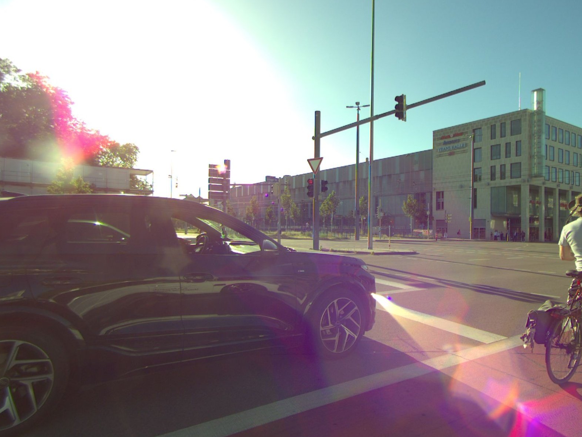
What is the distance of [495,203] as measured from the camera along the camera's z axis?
62.9 meters

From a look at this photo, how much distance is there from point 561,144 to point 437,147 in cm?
2176

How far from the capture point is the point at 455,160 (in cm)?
6917

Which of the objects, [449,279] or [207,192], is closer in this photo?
[449,279]

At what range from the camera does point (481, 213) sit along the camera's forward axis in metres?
64.9

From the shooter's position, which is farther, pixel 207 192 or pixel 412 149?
pixel 412 149

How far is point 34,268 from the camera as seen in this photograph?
2.49m

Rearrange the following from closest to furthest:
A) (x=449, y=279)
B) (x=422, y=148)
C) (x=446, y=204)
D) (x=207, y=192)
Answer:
(x=449, y=279), (x=207, y=192), (x=446, y=204), (x=422, y=148)

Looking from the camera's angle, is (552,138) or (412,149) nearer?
(552,138)

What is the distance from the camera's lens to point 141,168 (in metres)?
48.9

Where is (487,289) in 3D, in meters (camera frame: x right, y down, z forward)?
(4.40, 1.52, 8.03)

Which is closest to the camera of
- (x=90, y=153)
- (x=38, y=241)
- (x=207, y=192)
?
(x=38, y=241)

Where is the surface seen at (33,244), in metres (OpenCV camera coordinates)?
(-1.91, 0.19, 2.74)

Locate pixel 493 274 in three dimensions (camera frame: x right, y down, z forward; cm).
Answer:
(574, 153, 1017)

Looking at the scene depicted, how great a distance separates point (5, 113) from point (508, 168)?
74766 millimetres

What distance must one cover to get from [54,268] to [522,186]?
6966cm

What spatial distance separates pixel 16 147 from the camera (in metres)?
45.6

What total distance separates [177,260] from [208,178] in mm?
28973

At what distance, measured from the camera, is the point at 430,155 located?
242 feet

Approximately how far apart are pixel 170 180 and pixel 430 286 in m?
39.9

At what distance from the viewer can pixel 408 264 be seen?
12.3 meters

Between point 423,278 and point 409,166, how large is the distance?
73.3m

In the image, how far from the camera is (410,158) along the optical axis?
78.0 metres
